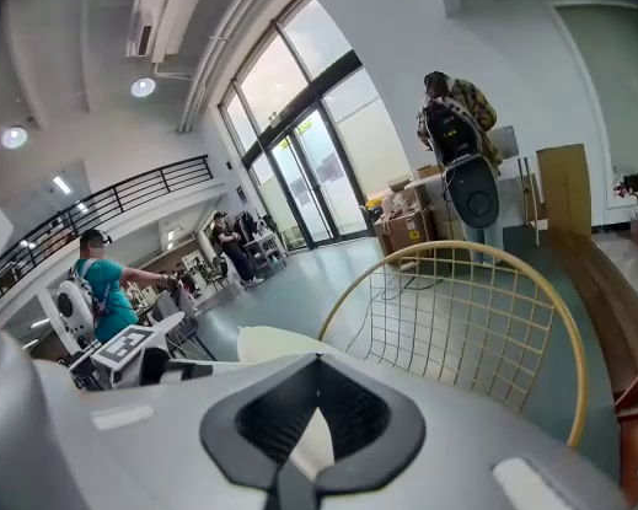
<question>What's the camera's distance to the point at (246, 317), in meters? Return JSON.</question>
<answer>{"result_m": 2.21}</answer>
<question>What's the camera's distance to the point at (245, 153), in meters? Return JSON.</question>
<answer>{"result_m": 4.09}</answer>
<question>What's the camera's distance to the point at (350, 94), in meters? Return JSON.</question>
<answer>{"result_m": 2.21}</answer>
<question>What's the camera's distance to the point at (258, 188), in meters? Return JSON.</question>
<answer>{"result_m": 4.34}</answer>
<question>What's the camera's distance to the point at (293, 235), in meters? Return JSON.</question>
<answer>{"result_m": 4.36}</answer>
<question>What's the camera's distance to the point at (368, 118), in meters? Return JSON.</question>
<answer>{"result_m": 2.25}</answer>
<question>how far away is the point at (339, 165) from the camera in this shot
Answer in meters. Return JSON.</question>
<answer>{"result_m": 2.87}</answer>
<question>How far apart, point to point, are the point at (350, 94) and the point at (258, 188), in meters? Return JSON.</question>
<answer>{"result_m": 2.95}</answer>
